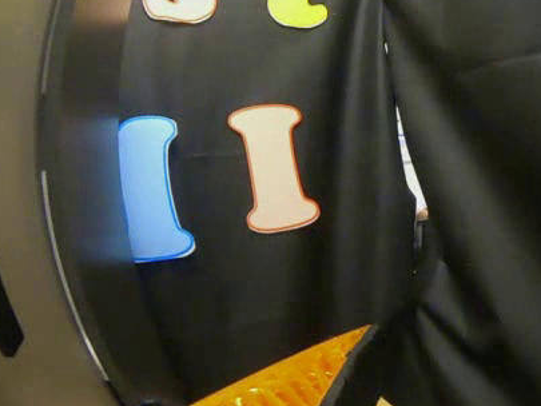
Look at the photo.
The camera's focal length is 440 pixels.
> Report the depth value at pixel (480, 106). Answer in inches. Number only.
28.0
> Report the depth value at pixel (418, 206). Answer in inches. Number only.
41.0
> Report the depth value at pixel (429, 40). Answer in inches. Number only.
33.3
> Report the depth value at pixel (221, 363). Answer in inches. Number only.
34.0
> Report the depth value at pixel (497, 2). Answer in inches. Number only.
25.1
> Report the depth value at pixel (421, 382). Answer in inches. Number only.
39.6
